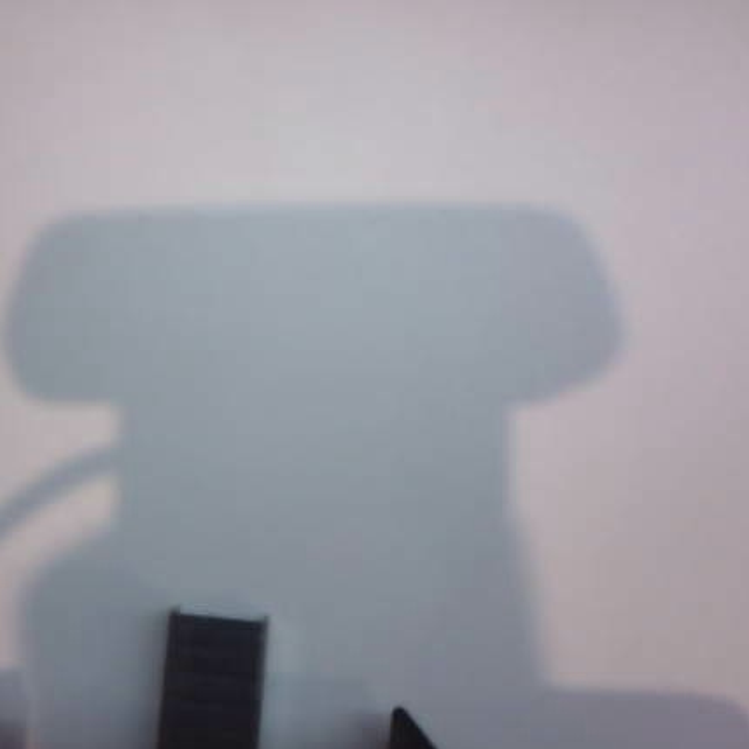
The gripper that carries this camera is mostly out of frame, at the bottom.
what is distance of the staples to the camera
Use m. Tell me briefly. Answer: It's about 0.098m away.
